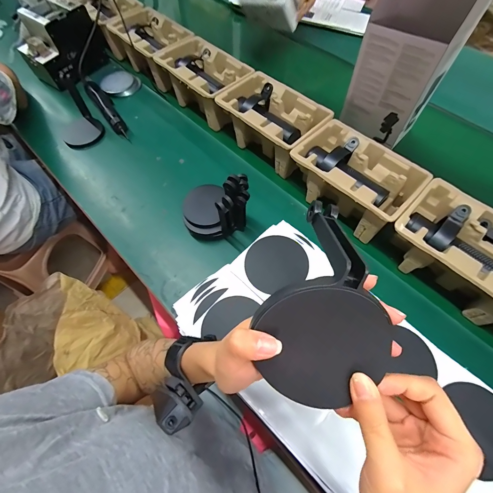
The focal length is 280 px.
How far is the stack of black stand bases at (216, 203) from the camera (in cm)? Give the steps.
Opposite edges: (183, 200), (248, 200)
Actual size across the view ≈ 12.3 cm
Size in the image = 248 − 183 = 65 px
Distance = focal length × actual size / size in the image = 280 × 12.3 / 65 = 53.0 cm
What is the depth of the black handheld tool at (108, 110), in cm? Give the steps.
Opposite edges: (85, 80), (128, 139)
Actual size across the view ≈ 19.7 cm
Size in the image = √((128 − 85)² + (139 − 80)²) = 73 px
Distance = focal length × actual size / size in the image = 280 × 19.7 / 73 = 75.6 cm
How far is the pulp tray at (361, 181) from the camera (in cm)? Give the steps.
Opposite edges: (303, 140), (402, 213)
Actual size across the view ≈ 24.8 cm
Size in the image = √((402 − 303)² + (213 − 140)²) = 123 px
Distance = focal length × actual size / size in the image = 280 × 24.8 / 123 = 56.5 cm
